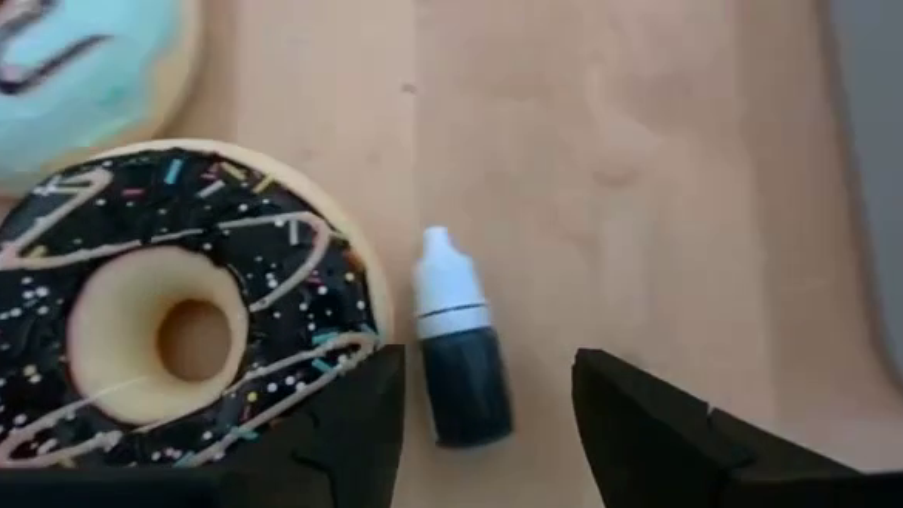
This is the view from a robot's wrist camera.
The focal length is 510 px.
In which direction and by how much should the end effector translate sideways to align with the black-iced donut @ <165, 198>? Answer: Should be 0.061 m to the left.
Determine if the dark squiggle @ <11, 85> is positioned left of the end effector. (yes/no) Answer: yes
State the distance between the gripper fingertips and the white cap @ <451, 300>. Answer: Looks like 0.016 m.
